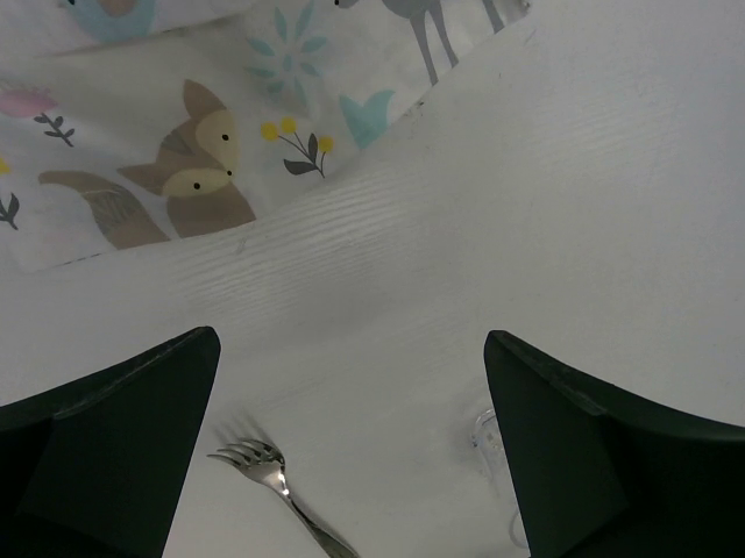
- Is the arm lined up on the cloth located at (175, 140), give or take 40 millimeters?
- nope
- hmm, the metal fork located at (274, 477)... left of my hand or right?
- left
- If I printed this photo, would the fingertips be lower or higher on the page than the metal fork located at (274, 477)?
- higher
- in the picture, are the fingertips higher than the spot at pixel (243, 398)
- yep
